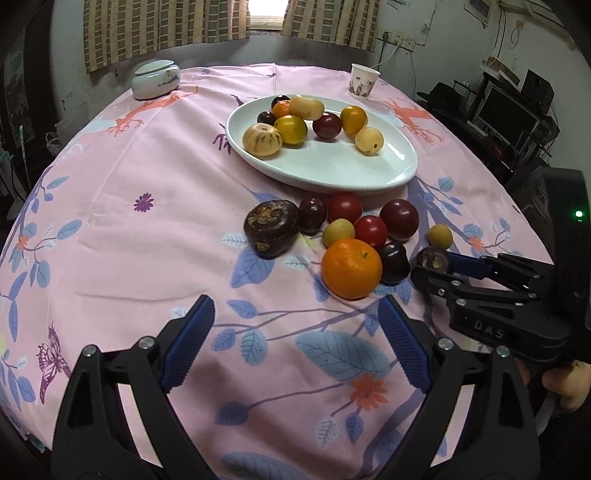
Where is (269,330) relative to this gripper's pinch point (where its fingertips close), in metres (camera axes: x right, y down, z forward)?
(-0.017, 0.030, 0.012)

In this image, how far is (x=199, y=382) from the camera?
11.2 cm

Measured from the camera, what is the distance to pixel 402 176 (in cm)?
24.3

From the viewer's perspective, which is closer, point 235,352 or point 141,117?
point 235,352

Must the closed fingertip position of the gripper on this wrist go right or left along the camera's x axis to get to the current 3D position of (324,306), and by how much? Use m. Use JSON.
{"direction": "right", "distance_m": 0.021}

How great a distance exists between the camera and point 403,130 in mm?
373

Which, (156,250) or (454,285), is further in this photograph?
(156,250)

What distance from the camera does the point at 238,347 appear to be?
0.434ft

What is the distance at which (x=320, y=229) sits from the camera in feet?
0.670

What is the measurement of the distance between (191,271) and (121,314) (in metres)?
0.071

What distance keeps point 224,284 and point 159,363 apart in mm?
99

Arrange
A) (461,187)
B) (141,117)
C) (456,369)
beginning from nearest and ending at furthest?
(456,369) → (461,187) → (141,117)

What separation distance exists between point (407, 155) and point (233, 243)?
0.253m

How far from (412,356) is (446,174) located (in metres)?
0.333

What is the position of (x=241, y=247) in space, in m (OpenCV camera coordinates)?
(-0.044, 0.011, 0.183)

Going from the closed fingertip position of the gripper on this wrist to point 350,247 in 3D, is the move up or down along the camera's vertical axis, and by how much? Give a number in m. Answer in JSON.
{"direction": "up", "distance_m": 0.026}

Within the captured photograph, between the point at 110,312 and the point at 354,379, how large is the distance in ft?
0.620

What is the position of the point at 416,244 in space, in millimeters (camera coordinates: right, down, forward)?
(124, 10, 209)

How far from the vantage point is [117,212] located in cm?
18.7

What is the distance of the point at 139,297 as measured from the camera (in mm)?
141

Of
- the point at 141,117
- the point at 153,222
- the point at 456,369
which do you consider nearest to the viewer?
the point at 456,369

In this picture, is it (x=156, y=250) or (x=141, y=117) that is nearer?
(x=156, y=250)

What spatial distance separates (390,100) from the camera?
487 mm

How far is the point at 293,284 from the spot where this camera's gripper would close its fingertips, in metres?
0.036

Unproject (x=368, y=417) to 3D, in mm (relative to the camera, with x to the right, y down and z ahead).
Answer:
(46, 115, 103)

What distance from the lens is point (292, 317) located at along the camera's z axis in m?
0.150

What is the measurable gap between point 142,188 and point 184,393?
215mm
